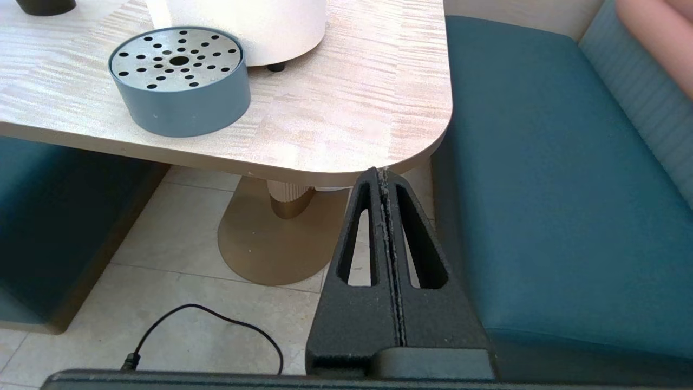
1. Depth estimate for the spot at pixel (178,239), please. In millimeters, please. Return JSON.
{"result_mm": 1038}
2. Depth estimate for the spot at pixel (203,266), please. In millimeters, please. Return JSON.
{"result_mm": 990}
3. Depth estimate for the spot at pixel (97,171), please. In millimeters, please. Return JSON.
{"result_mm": 843}
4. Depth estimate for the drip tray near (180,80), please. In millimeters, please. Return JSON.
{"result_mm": 305}
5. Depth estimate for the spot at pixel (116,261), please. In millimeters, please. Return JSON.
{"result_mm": 975}
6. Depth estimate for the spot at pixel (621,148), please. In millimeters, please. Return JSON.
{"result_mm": 872}
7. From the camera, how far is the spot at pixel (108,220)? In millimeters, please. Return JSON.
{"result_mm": 916}
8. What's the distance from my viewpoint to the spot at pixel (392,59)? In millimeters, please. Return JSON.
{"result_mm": 460}
